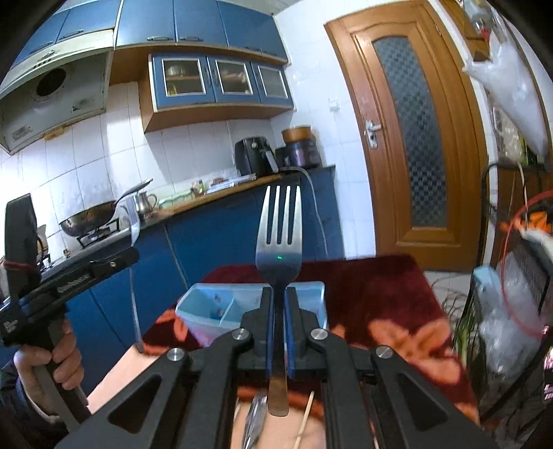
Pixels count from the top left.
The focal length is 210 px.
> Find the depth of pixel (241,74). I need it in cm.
I'd say 108.8 cm.
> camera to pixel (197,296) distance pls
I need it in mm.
Depth: 293 mm.
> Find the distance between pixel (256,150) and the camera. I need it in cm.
Around 122.5 cm.
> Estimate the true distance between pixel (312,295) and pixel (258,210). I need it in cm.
Somewhere around 84.3 cm.
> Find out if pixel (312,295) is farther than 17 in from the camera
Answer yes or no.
No
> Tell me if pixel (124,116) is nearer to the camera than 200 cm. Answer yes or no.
Yes
